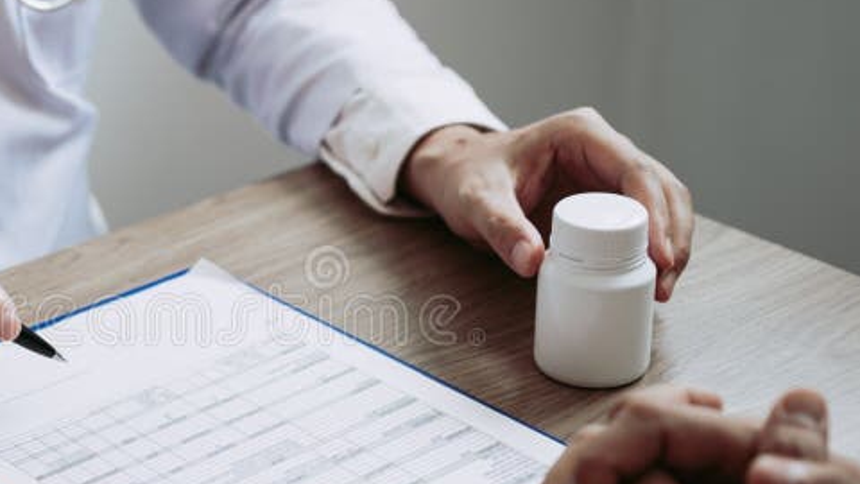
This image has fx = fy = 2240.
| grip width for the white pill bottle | 0.050 m |
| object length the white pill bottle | 0.087 m |
